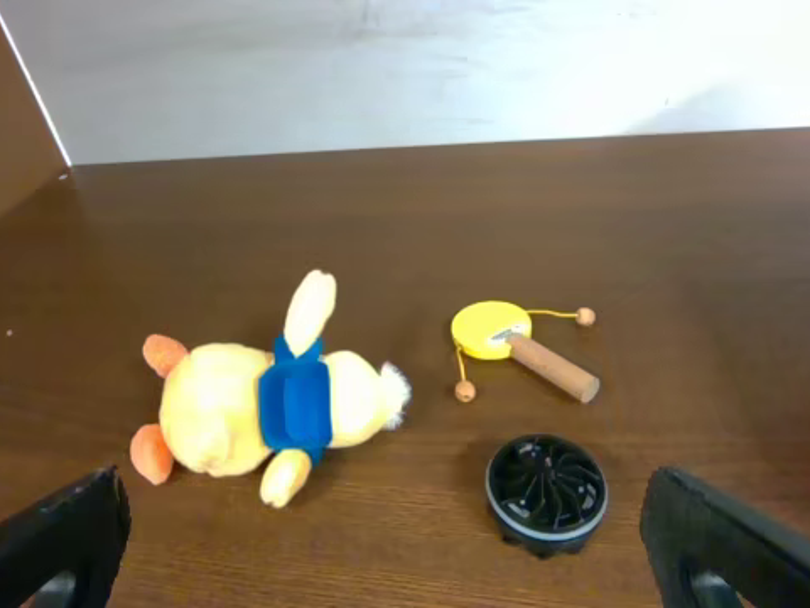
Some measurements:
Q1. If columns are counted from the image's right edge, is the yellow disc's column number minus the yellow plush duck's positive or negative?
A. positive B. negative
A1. B

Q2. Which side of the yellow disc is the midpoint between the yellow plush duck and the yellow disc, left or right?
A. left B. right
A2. A

